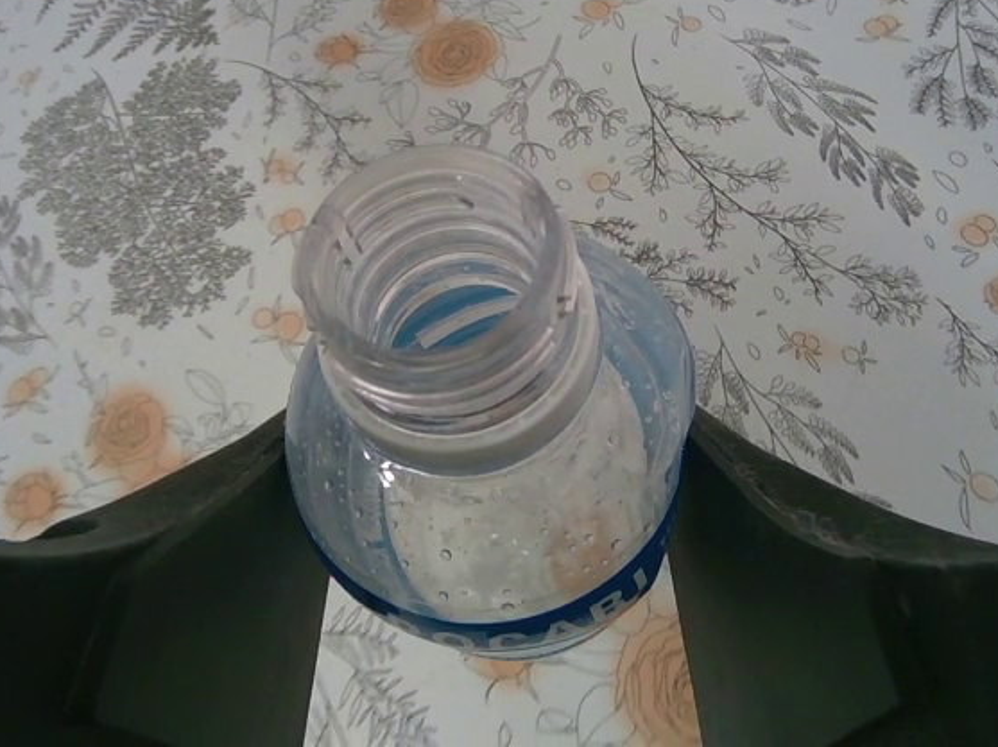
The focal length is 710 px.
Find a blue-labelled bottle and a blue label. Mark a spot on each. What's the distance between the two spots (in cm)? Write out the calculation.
Blue-labelled bottle: at (493, 398), depth ≈ 9.2 cm
Blue label: at (549, 629), depth ≈ 10.6 cm
Offset in the image plane ≈ 3.8 cm
Depth offset = 10.6 - 9.2 = 1.4 cm
Total distance = √(offset in the image plane² + depth offset²) = √(3.8² + 1.4²) = 4.0 cm
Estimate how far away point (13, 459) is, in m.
0.255
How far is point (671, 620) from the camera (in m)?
0.202
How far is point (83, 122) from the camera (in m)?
0.329
